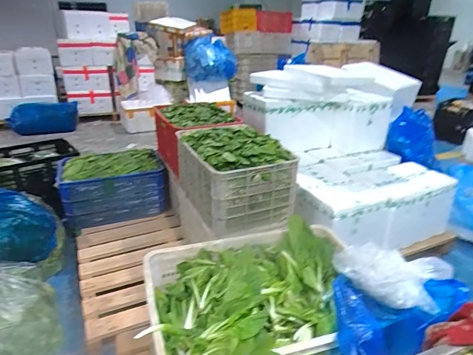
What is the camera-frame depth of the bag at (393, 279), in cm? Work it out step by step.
Opposite edges: (336, 253), (451, 278)
True size across the line of sight ~ 28.9 cm
Size in pixels = sqrt((451 - 336)**2 + (278 - 253)**2) = 118 px
Focal length ~ 350 px
Distance = focal length * true size / size in pixels = 350 * 28.9 / 118 = 85.7 cm
